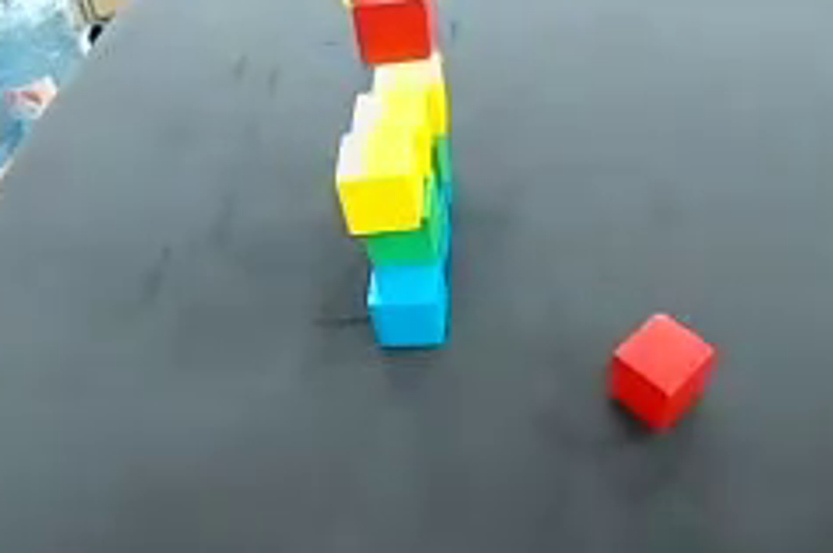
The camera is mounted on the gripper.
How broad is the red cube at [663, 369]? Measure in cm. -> 4.2 cm
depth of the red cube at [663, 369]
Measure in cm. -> 29.1 cm
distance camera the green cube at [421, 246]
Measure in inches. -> 12.3 in
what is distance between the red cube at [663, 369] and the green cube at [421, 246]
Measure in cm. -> 11.4 cm
